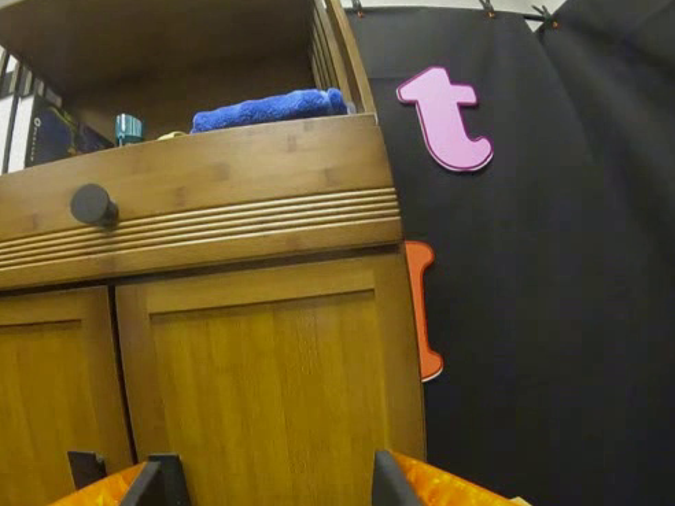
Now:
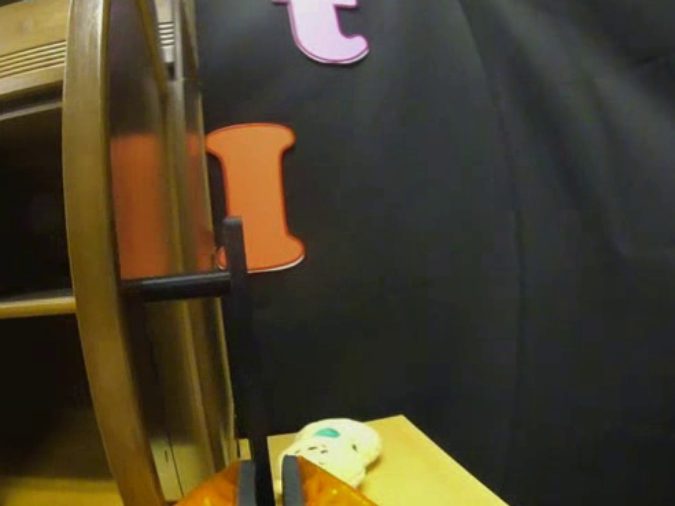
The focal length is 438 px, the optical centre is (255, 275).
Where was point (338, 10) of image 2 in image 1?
[461, 109]
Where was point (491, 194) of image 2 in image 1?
[607, 292]
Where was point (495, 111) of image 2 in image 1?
[607, 207]
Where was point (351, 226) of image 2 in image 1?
[488, 335]
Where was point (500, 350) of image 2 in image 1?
[609, 437]
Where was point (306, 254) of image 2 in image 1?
[445, 365]
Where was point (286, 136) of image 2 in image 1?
[426, 253]
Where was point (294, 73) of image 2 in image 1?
[428, 182]
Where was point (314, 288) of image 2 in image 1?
[452, 395]
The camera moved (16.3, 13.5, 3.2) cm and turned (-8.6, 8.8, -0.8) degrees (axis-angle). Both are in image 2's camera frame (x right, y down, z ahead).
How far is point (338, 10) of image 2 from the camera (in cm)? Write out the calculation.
Match in image 1: (461, 109)
Lens distortion: too large to triangulate
Depth by eye: about 85.8 cm
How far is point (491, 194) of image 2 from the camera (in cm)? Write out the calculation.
Match in image 1: (607, 292)
Lens distortion: too large to triangulate
Depth by eye: about 86.2 cm
